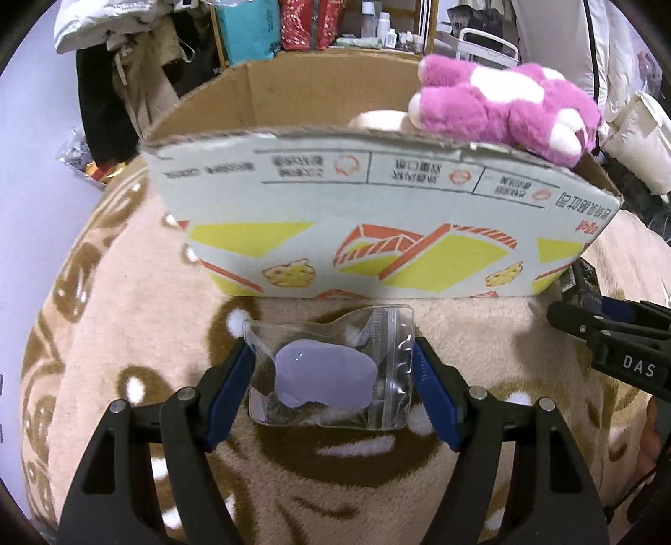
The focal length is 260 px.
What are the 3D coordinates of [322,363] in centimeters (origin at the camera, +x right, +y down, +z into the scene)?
(-0.4, 3.4, 9.5)

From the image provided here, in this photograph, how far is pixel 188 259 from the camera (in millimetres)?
175

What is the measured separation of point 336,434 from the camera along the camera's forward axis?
0.121m

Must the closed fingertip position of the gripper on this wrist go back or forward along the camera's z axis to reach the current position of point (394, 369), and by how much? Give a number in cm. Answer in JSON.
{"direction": "back", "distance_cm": 3.0}

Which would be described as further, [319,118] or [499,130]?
[319,118]

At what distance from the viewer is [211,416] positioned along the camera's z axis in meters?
0.064

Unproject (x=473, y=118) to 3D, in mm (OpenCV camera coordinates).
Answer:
(72, -79, 99)

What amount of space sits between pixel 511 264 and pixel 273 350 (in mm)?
133

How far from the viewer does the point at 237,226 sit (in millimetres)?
101

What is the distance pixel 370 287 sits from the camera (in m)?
0.143

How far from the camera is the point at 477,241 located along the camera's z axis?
0.348 feet

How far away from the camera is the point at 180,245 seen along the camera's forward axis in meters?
0.183

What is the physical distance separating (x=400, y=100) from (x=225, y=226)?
172 millimetres

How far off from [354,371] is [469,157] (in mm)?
87

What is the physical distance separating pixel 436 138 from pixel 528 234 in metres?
0.076

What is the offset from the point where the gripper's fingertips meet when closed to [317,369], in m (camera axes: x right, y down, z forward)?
(-0.005, 0.002, -0.036)

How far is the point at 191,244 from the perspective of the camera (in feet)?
0.364

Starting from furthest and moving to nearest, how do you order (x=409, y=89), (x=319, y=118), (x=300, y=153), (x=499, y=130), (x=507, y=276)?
(x=319, y=118), (x=409, y=89), (x=507, y=276), (x=499, y=130), (x=300, y=153)

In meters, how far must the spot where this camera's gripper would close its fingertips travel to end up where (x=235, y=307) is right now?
0.066

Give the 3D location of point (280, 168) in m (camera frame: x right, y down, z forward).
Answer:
(-0.017, -0.033, 0.077)

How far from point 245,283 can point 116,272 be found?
5.86 inches

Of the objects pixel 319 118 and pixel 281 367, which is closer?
pixel 281 367

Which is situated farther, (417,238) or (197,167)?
(417,238)

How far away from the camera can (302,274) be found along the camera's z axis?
0.132m

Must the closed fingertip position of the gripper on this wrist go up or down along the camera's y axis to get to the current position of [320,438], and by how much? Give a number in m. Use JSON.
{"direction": "down", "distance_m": 0.055}

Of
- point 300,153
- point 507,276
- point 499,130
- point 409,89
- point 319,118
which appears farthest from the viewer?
point 319,118
